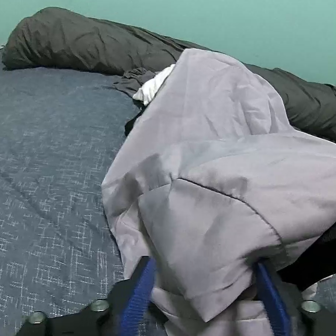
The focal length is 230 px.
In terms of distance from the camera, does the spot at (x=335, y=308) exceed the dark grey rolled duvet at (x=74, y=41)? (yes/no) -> no
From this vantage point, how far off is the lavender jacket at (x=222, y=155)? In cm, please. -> about 13.4 cm
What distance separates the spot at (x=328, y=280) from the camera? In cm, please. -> about 25.8 cm
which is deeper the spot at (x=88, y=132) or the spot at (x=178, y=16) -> the spot at (x=178, y=16)
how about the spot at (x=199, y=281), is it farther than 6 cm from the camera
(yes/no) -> yes
